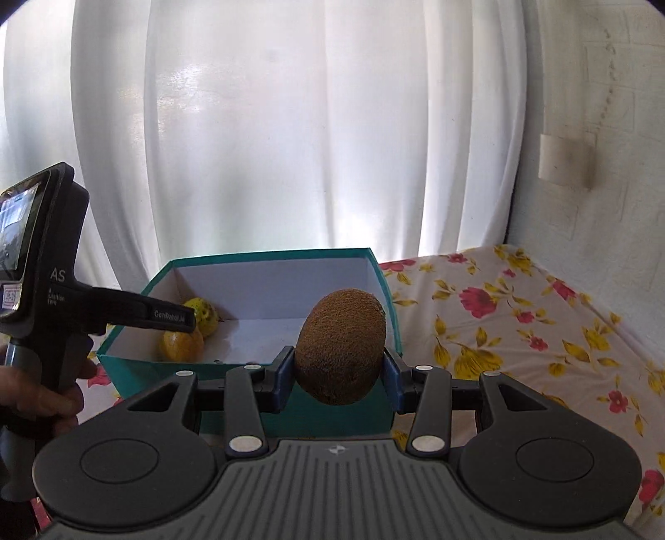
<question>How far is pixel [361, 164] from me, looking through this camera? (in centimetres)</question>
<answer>Approximately 50.2 centimetres.</answer>
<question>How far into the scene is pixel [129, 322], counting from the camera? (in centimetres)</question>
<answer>Approximately 15.6 centimetres.</answer>
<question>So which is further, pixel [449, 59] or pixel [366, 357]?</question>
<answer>Pixel [449, 59].</answer>
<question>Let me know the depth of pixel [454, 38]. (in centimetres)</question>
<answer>Approximately 38.8 centimetres.</answer>
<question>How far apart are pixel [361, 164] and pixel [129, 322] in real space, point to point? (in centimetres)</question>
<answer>Approximately 44.3 centimetres.</answer>
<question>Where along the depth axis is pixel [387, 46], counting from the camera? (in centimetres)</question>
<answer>Approximately 39.1 centimetres.</answer>
